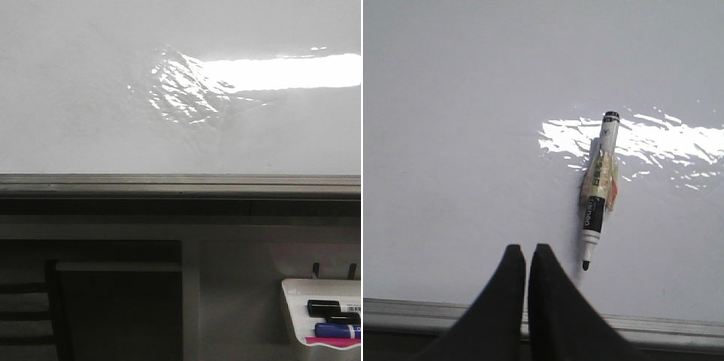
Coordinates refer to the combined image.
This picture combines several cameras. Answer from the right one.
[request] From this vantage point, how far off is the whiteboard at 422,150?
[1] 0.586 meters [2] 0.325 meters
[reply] [2]
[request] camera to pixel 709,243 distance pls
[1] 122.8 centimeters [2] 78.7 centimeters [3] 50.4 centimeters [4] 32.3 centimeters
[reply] [4]
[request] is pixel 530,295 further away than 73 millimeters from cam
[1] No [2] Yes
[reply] [2]
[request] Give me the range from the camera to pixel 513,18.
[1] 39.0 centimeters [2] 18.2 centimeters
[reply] [1]
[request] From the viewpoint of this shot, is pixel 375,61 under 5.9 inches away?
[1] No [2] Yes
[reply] [1]
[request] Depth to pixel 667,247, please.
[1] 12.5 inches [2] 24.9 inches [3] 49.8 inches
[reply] [1]
